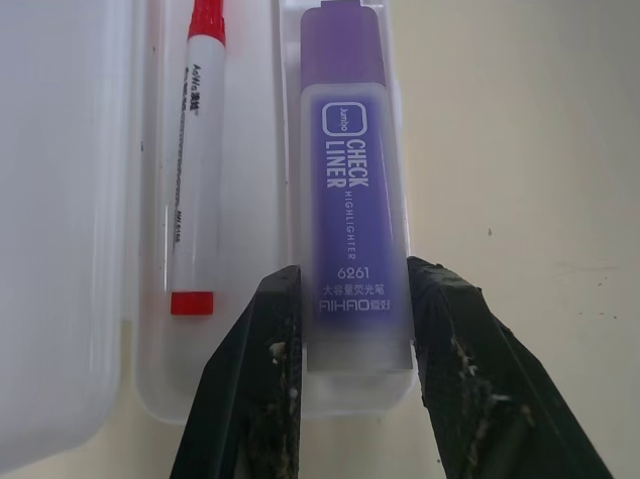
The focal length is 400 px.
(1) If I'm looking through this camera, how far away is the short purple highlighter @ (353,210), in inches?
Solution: 3.6 inches
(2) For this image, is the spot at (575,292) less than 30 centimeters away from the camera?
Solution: yes
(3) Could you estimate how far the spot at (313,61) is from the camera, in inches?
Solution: 4.3 inches
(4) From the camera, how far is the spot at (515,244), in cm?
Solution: 14.6 centimeters
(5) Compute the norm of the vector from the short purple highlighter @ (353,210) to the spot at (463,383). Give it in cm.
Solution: 4.3 centimeters
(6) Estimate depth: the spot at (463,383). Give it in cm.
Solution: 6.3 centimeters
